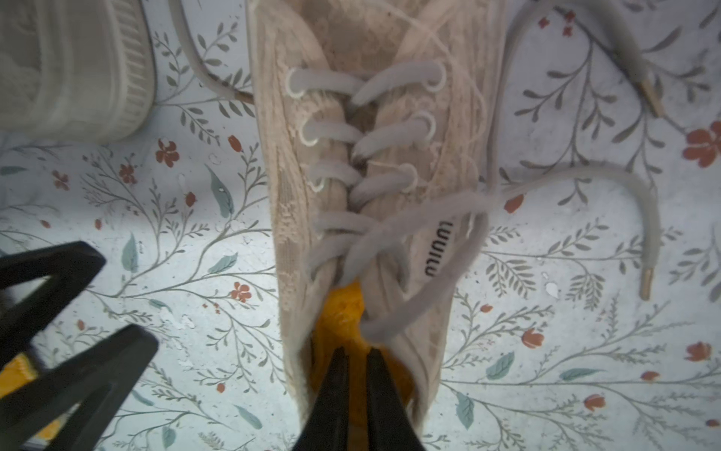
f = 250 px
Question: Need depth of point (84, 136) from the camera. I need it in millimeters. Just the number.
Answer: 135

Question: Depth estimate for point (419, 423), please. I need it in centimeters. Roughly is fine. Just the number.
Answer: 8

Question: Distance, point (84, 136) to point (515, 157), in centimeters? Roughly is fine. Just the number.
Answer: 23

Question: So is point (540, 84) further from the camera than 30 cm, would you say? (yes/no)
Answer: No.

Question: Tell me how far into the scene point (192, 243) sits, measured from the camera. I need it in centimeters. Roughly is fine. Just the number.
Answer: 17

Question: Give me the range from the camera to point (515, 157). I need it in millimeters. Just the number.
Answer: 126

